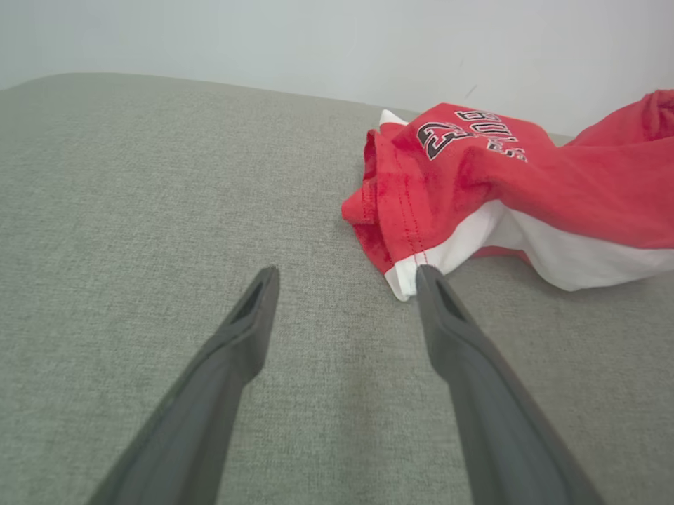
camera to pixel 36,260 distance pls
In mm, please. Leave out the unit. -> 171
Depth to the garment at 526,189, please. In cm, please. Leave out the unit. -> 17.1
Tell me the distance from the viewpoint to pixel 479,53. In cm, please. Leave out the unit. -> 54.9
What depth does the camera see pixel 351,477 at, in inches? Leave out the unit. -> 5.1
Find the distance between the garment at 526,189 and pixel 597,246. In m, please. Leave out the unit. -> 0.053
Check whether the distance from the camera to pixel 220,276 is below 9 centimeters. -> no
